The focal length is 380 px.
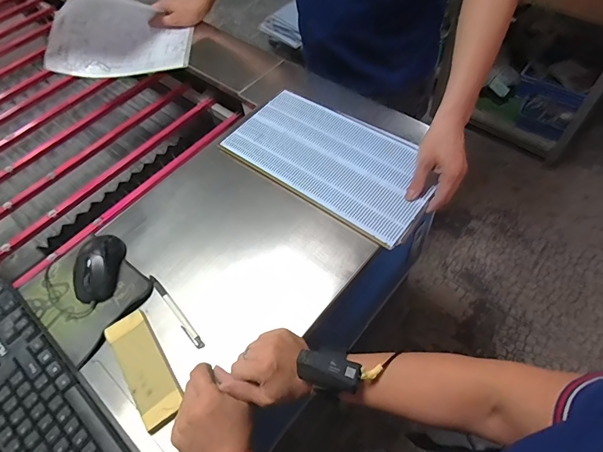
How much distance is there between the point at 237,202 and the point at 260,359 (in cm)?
30.3

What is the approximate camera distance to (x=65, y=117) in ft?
4.13

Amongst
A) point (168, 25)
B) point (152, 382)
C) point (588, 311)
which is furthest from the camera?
point (588, 311)

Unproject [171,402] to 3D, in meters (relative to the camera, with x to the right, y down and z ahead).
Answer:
(-0.160, 0.218, 0.476)

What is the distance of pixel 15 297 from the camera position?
1.890 feet

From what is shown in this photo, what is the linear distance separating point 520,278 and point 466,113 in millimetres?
1192

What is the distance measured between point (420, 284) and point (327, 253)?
1.04 m

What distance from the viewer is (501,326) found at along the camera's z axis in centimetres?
143.2

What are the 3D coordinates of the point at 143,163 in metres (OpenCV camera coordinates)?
(-0.441, -0.176, 1.088)

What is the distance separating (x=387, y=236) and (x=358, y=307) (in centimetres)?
26.2

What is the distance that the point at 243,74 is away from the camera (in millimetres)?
1053

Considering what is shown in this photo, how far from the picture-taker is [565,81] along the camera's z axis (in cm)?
176.5

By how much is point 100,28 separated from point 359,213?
76.5 cm

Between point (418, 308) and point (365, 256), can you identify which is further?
point (418, 308)

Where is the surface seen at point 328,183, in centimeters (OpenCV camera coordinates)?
(4.6, -7.1, 63.0)

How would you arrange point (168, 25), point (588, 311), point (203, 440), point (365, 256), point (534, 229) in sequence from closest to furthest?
point (203, 440), point (365, 256), point (168, 25), point (588, 311), point (534, 229)

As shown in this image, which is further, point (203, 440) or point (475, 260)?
point (475, 260)

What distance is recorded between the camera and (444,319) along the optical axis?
1.50 meters

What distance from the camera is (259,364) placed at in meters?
0.44

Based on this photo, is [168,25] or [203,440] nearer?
[203,440]

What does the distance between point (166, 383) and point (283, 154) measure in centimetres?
40.4

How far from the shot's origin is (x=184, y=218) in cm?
65.0

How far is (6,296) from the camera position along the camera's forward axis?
0.57 meters
